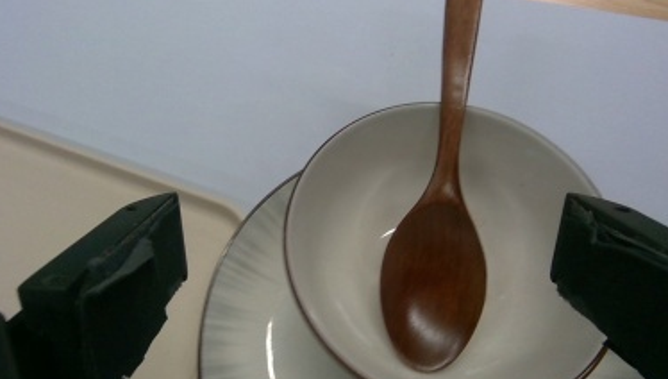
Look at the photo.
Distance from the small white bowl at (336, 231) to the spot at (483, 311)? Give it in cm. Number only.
7.2
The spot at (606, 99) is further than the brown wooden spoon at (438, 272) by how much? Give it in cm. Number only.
8.6
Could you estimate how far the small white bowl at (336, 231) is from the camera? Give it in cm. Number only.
17.3
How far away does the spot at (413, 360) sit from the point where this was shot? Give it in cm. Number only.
15.8
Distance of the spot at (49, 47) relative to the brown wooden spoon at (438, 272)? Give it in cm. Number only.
35.5
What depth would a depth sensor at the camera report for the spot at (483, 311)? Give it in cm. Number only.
16.7
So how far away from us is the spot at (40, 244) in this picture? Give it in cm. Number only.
22.5
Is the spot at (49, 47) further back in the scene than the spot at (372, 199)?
Yes
